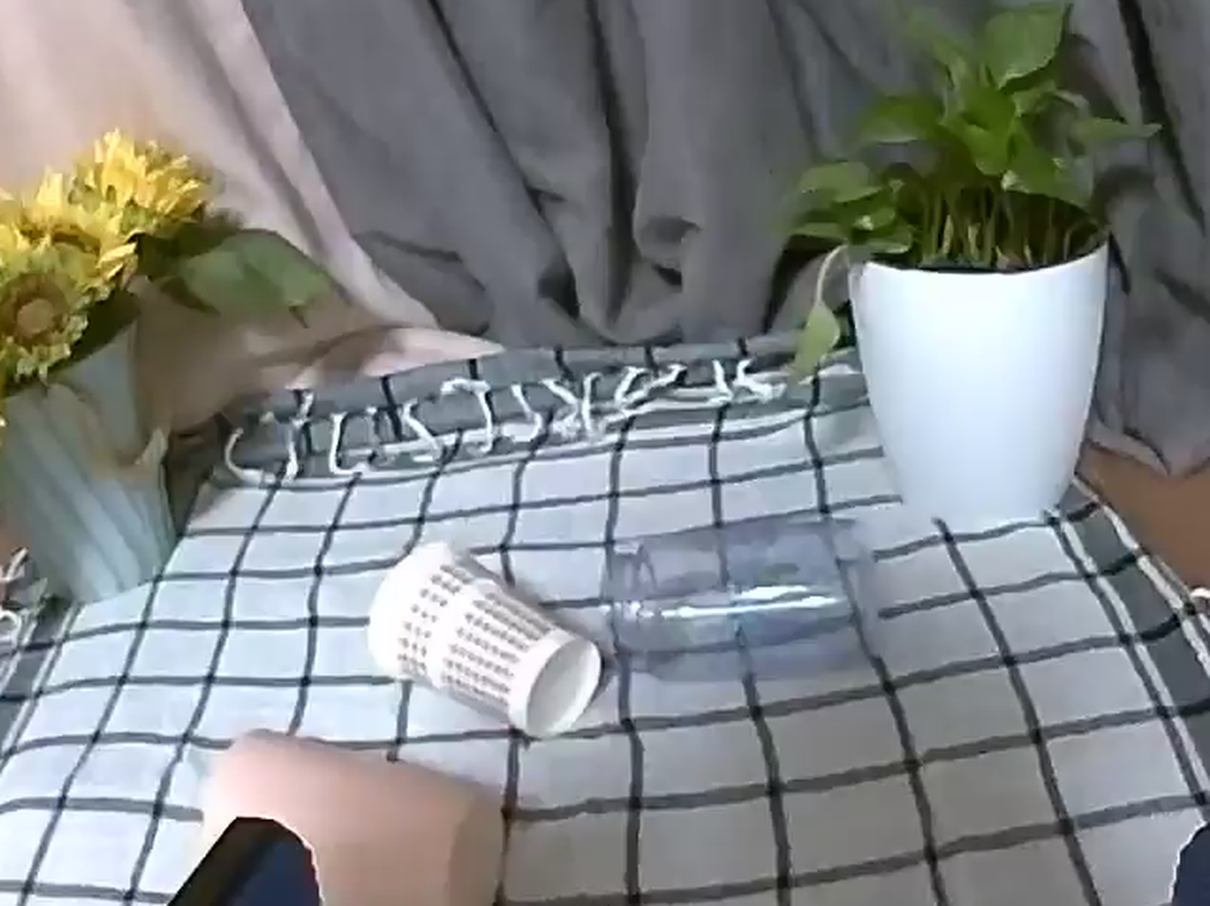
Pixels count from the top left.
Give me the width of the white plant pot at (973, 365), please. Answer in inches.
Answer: 4.8 in
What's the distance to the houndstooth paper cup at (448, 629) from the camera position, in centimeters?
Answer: 51.8 cm
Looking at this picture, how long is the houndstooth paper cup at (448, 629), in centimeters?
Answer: 11.2 cm
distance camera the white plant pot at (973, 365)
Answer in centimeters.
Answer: 57.7 cm
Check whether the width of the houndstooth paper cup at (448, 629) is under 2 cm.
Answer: no
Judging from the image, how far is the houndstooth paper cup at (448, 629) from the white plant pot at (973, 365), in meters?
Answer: 0.288 m
